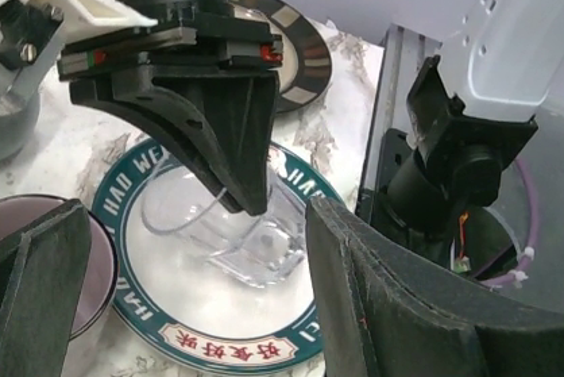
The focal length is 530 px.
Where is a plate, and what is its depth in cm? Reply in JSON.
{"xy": [215, 324], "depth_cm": 34.5}
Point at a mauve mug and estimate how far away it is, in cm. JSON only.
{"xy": [6, 216], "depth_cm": 28.8}
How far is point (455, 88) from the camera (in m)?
0.355
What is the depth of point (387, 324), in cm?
7.9
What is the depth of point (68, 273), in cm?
12.7
